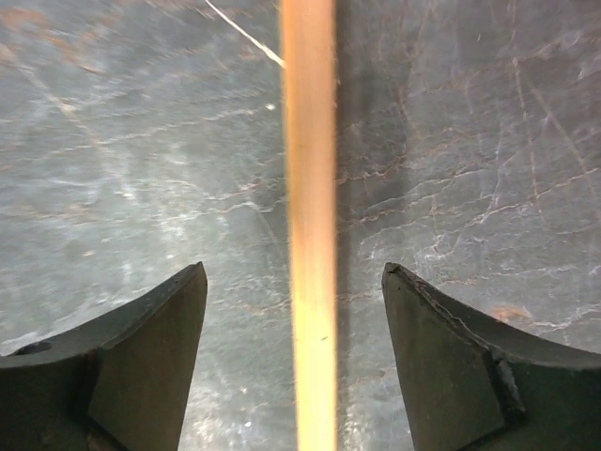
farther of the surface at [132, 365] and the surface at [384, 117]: The surface at [384, 117].
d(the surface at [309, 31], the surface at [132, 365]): 133 mm.
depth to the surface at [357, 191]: 185 mm.
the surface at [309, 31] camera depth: 156 mm.
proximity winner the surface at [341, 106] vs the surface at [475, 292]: The surface at [341, 106].
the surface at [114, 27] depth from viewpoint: 165 mm.
